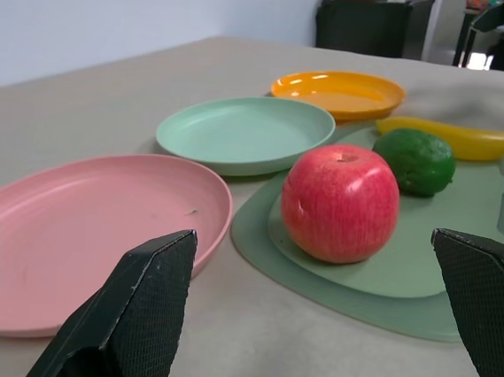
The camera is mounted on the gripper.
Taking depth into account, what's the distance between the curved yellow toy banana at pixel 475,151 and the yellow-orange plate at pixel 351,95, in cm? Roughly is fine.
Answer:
25 centimetres
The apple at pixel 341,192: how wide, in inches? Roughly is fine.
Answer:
3 inches
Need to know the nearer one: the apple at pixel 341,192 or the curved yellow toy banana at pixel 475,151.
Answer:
the apple
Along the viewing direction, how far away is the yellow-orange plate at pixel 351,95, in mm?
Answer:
546 millimetres
